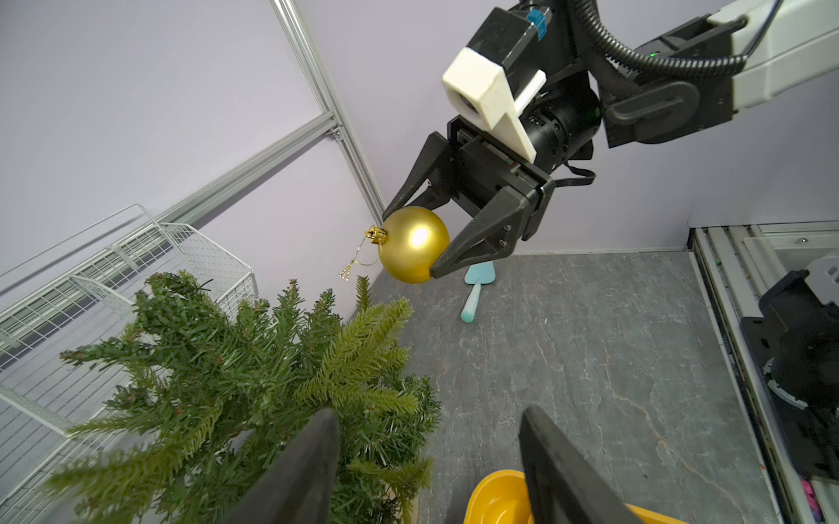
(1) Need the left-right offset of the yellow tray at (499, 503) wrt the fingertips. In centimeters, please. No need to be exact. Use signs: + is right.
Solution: +9
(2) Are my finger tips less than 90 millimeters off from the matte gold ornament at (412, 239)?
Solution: Nope.
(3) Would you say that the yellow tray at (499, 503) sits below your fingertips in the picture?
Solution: Yep.
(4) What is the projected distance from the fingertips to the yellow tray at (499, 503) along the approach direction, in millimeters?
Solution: 127
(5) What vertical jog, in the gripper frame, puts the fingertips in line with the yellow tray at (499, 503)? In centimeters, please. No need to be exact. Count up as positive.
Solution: -32
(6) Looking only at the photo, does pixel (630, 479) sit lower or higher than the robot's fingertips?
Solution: Lower.
